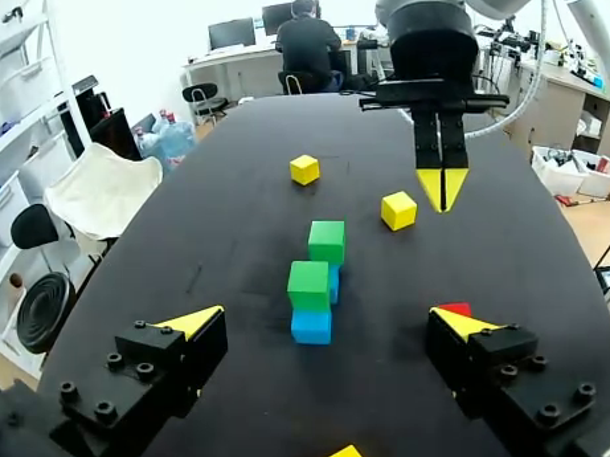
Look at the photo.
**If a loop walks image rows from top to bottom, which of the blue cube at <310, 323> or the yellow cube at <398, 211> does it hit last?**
The blue cube

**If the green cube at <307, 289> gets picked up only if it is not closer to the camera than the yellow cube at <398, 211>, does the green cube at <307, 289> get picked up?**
No

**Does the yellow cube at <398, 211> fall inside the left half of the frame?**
No

